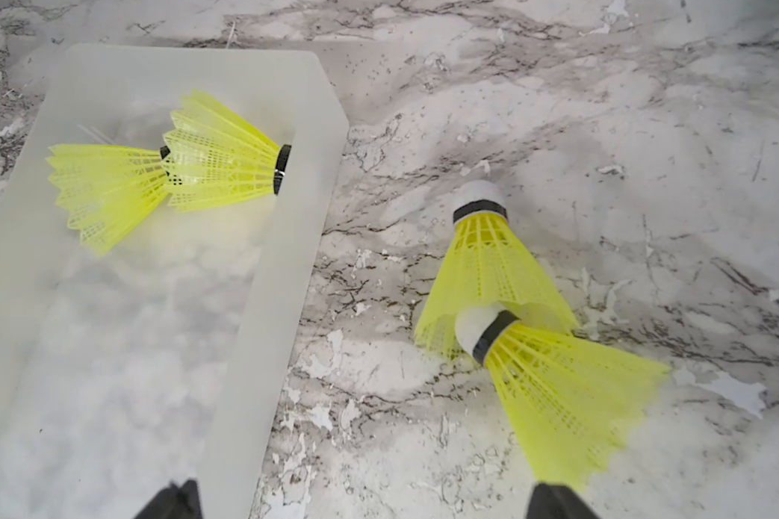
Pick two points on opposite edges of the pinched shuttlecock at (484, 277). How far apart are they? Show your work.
Physical span ≈ 5.2 cm
Opposite edges: (419, 317), (528, 251)
Apparent span = √((528 - 419)² + (317 - 251)²) = 127 px
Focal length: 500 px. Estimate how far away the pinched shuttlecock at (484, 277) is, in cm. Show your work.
Distance = focal length × physical span / apparent span = 500 × 5.2 / 127 = 20.5 cm
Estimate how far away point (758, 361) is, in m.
0.205
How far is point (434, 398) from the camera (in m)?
0.235
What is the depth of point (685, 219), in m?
0.230
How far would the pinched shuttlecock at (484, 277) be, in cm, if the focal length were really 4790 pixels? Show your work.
Distance = focal length × physical span / apparent span = 4790 × 5.2 / 127 = 196.1 cm
